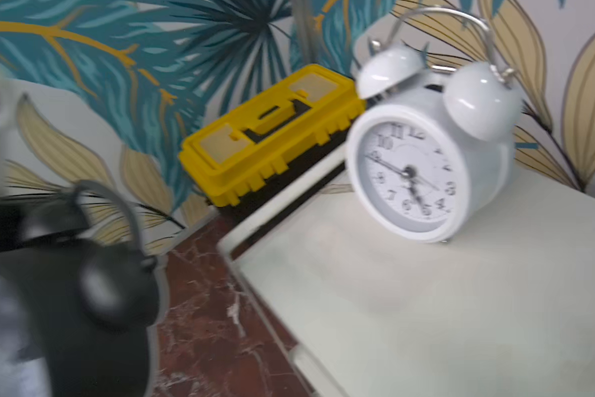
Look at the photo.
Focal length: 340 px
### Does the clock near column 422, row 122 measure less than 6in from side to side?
yep

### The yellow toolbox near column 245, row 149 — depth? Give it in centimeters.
roughly 58.5cm

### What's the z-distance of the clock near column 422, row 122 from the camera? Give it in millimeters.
roughly 160mm

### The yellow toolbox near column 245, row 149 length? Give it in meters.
roughly 0.346m

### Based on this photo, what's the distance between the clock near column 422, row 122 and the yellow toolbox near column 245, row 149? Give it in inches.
roughly 18.4in

